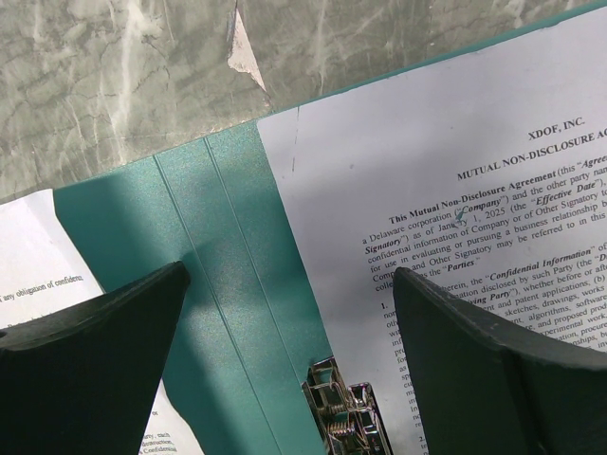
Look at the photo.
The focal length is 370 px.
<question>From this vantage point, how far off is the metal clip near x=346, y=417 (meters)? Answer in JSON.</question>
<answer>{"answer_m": 0.164}</answer>
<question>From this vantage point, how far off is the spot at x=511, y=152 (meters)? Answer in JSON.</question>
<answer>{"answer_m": 0.137}</answer>
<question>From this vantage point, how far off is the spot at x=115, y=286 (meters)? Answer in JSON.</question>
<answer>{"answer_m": 0.153}</answer>
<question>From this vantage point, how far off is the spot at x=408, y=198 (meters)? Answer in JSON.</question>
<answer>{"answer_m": 0.142}</answer>
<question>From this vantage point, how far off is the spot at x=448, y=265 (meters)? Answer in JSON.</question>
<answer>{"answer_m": 0.147}</answer>
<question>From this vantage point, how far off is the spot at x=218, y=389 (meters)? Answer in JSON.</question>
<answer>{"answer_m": 0.164}</answer>
